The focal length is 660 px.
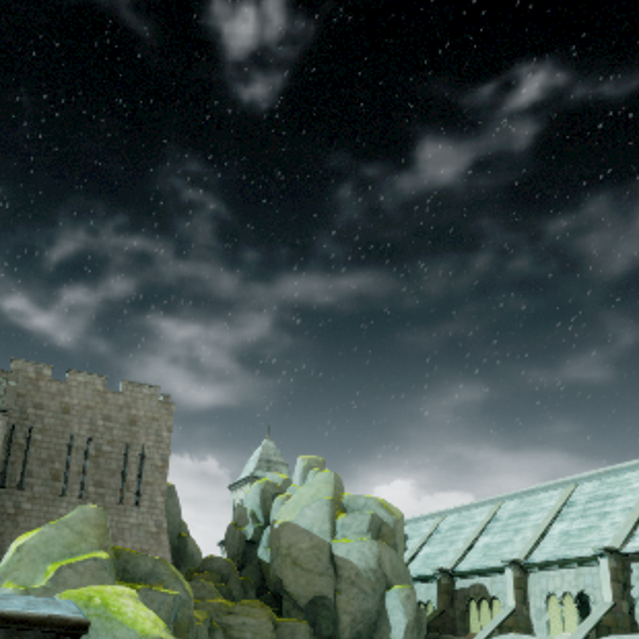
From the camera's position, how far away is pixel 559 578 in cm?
3612

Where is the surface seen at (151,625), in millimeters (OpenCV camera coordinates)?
(-4105, 7573, 14893)

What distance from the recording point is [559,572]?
3623cm

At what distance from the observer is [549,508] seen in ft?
139

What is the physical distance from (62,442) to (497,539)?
27843 mm

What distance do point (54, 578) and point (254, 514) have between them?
94.1 ft

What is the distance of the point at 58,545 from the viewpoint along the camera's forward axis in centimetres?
2216

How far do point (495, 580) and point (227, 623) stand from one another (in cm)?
1645

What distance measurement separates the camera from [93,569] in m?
21.5

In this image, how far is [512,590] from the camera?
1474 inches

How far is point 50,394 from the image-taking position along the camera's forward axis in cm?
3483

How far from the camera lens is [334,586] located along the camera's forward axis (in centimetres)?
3631

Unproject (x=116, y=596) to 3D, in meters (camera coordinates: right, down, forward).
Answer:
(-5.22, 7.19, 15.56)

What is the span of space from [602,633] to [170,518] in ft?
88.2

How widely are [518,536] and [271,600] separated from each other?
1567 centimetres

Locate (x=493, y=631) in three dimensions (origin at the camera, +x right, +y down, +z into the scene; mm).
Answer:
(9060, 16796, 35464)

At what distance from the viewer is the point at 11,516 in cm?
3076
